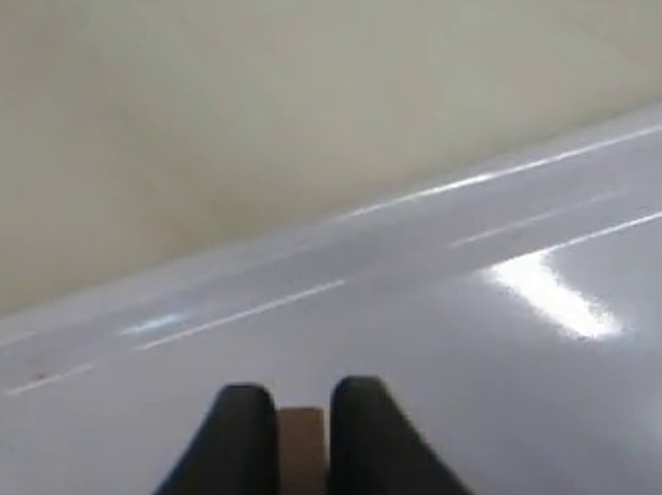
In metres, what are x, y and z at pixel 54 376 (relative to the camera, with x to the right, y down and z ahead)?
(-0.065, 0.030, 0.237)

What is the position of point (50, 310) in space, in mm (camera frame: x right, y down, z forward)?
(-66, 15, 236)

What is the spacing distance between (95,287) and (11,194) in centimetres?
3.6

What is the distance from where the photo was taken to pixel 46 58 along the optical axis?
251 millimetres

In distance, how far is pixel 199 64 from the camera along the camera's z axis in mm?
242

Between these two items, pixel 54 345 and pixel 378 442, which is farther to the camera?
pixel 54 345

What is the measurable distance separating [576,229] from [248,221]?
0.236ft

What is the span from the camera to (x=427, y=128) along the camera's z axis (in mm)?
227

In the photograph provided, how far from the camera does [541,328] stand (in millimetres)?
214

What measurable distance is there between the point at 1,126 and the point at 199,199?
58 mm

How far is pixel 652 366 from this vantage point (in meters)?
0.21

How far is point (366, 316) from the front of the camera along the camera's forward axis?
223 millimetres

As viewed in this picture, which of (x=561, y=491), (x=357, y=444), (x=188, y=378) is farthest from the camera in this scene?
(x=188, y=378)

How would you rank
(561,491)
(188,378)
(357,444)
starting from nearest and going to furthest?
(357,444), (561,491), (188,378)

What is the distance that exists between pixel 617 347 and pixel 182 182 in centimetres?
10.3

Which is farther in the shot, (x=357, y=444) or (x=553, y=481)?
(x=553, y=481)

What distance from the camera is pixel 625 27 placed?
221 millimetres

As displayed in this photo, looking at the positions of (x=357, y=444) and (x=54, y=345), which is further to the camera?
(x=54, y=345)

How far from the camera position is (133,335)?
234 mm

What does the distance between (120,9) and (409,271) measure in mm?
98

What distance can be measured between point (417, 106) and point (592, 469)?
85mm

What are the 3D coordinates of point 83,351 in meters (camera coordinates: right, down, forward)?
(-0.058, 0.025, 0.236)

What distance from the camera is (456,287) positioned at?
0.719 ft
